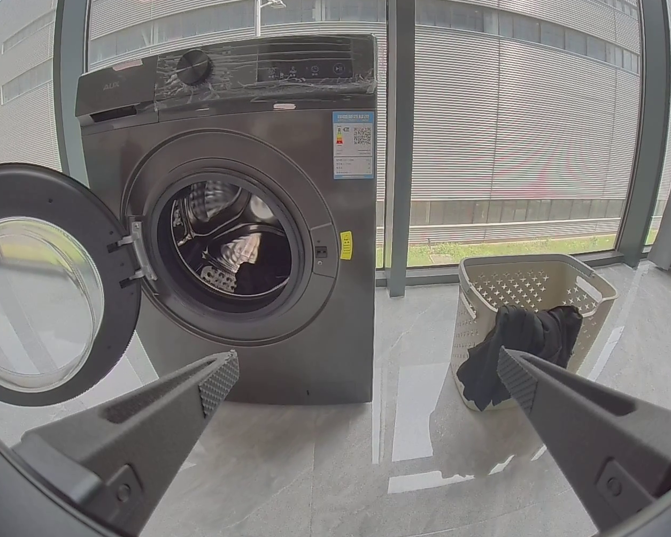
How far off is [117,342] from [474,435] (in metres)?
0.838

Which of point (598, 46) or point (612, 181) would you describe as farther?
point (612, 181)

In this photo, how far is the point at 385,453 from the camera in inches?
24.27

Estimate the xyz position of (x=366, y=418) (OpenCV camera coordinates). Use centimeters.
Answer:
(7.5, 39.8, 70.8)

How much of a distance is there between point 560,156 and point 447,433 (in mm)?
1264

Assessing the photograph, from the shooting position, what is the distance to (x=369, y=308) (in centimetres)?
57.3

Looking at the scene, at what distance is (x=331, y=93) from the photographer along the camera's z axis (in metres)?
0.372

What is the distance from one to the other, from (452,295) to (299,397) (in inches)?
30.63

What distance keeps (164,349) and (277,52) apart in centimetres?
70.8

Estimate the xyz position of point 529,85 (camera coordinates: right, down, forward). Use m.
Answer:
(0.820, -0.742, 0.840)

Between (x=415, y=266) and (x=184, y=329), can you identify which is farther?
(x=415, y=266)

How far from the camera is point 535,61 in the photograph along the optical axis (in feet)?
2.574

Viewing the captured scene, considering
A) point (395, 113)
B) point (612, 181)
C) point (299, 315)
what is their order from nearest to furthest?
point (299, 315) → point (395, 113) → point (612, 181)

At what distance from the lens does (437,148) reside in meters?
1.002

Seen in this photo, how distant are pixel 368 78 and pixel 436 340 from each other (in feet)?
2.790

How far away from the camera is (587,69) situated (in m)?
0.769

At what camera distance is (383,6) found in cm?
72.7

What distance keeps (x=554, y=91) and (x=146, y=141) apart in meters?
1.479

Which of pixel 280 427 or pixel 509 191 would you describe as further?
pixel 509 191

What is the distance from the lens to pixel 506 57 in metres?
0.790

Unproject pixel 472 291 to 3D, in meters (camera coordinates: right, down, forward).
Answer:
(0.302, 0.059, 0.585)

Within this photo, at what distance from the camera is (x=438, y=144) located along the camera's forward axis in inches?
39.06

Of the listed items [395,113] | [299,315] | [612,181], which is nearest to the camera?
[299,315]
